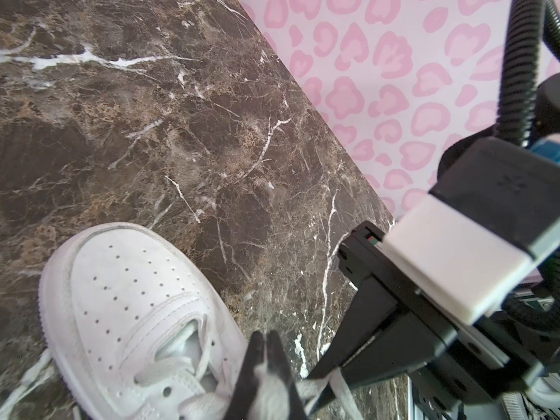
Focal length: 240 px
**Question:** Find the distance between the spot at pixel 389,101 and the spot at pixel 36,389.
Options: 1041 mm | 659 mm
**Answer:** 659 mm

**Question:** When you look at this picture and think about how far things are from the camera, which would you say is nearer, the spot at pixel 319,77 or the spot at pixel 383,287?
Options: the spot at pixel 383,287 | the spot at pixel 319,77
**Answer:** the spot at pixel 383,287

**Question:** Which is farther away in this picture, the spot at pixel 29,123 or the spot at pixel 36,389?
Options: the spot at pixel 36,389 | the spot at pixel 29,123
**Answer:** the spot at pixel 29,123

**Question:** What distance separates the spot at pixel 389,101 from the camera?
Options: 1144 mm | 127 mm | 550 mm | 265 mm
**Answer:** 550 mm

